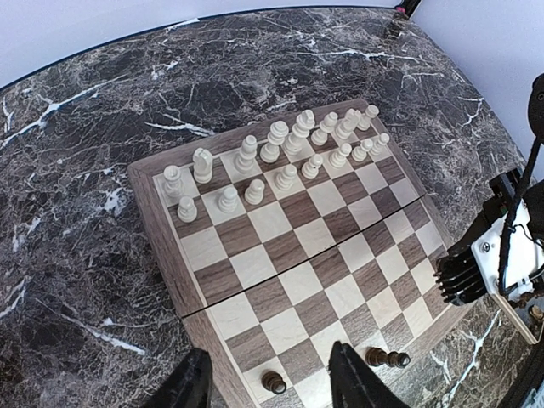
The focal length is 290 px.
<question>What distance separates pixel (x=209, y=299) from the camera?
A) 21.6 centimeters
B) 46.1 centimeters
C) 98.4 centimeters</question>
<answer>A</answer>
<question>How far do you reckon the dark pawn near (x=273, y=382) is from pixel (x=461, y=354)?
A) 24.7 centimeters
B) 12.5 centimeters</question>
<answer>A</answer>
<question>does the dark pawn near (x=273, y=382) exceed 7.5 centimeters in distance from the camera
A) No
B) Yes</question>
<answer>B</answer>
<question>Farther one, pixel (x=308, y=48) or pixel (x=461, y=354)?
A) pixel (x=308, y=48)
B) pixel (x=461, y=354)</question>
<answer>A</answer>
